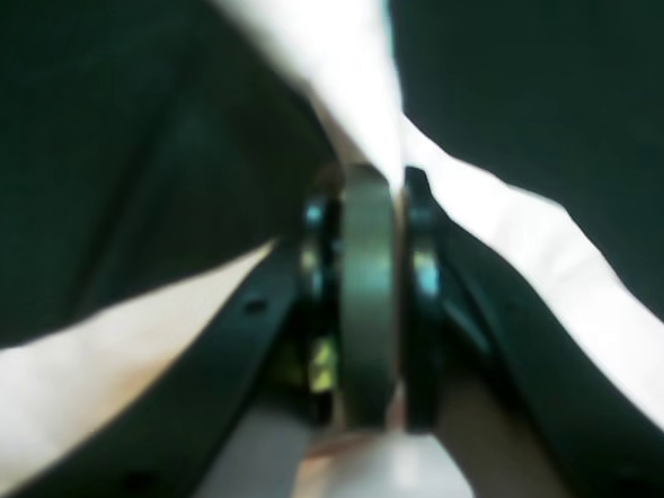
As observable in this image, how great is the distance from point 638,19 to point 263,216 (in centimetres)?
17.3

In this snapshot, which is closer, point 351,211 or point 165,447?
point 165,447

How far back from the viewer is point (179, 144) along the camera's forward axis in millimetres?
268

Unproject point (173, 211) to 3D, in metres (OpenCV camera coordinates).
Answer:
(-0.066, -0.016, 0.265)

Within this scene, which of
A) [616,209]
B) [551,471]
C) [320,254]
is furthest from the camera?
[616,209]

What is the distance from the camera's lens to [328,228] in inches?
3.99

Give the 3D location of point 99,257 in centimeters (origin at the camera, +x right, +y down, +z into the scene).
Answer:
(-9.7, 0.4, 26.9)

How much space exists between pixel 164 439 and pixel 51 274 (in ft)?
0.76

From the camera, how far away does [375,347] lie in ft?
0.31

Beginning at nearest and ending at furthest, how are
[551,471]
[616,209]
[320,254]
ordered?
[551,471], [320,254], [616,209]

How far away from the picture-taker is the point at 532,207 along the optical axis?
0.24 m

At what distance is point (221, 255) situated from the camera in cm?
26.0

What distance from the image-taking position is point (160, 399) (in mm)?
70

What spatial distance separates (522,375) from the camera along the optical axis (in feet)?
0.23

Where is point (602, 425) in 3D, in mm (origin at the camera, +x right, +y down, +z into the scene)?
(28, 18, 61)

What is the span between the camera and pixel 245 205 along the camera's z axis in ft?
0.85

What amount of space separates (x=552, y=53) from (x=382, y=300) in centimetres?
19.5

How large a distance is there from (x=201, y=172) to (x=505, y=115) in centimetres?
12.8

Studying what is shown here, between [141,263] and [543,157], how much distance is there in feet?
0.56

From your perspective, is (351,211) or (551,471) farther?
(351,211)

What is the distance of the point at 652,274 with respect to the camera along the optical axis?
0.23 meters

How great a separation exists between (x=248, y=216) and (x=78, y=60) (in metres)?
0.10
